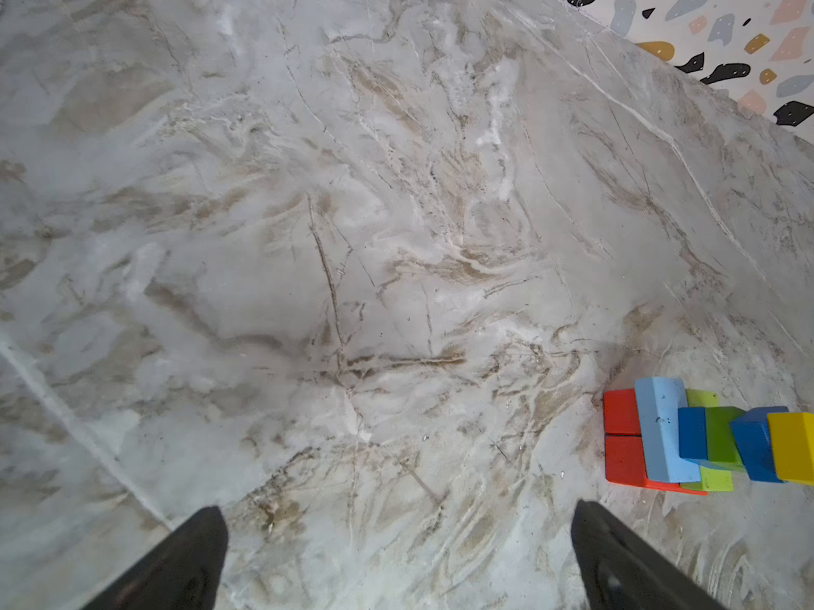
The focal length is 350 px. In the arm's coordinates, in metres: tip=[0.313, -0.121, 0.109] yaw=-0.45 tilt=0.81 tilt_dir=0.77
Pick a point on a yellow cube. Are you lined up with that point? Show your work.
Yellow cube: at (809, 445)
Going straight down, the gripper lands at: (330, 485)
Error right in the image ≈ 0.207 m
Error up in the image ≈ 0.019 m
Image right, in the arm's axes = (cos(yaw), sin(yaw)) = (cos(-0.45), sin(-0.45)) = (0.900, -0.435)
Image up, in the arm's axes = (-sin(yaw), cos(yaw)) = (0.435, 0.900)
Move = error right × image right + error up × image up = 0.207 × (0.900, -0.435) + 0.019 × (0.435, 0.900) = (0.195, -0.073) m
Target = tip + move = (0.313, -0.121) + (0.195, -0.073) = (0.508, -0.194) m
Length of the move = √(0.195² + (-0.073)²) = 0.208 m
Lined up (within 0.02 m)? 0.208 ≥ 0.02, so no
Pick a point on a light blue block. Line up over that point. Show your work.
Light blue block: at (659, 391)
Going straight down, the gripper lands at: (330, 485)
Error right in the image ≈ 0.202 m
Error up in the image ≈ 0.049 m
Image right, in the arm's axes = (cos(yaw), sin(yaw)) = (cos(-0.45), sin(-0.45)) = (0.900, -0.435)
Image up, in the arm's axes = (-sin(yaw), cos(yaw)) = (0.435, 0.900)
Move = error right × image right + error up × image up = 0.202 × (0.900, -0.435) + 0.049 × (0.435, 0.900) = (0.203, -0.044) m
Target = tip + move = (0.313, -0.121) + (0.203, -0.044) = (0.516, -0.165) m
Length of the move = √(0.203² + (-0.044)²) = 0.208 m
Already lined up (within 0.02 m)? 0.208 ≥ 0.02, so no
